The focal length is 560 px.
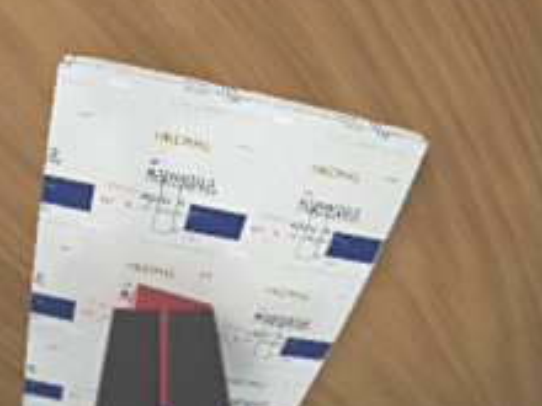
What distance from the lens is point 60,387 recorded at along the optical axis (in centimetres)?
25.3

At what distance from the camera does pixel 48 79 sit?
186 millimetres

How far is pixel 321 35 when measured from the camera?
193 mm

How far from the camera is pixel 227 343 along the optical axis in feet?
0.813

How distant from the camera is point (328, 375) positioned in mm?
284

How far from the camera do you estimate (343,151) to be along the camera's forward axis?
0.206 meters

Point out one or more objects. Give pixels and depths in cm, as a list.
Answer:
- book [203,232]: 21.6 cm

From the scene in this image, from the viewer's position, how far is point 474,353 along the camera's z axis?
0.960 ft
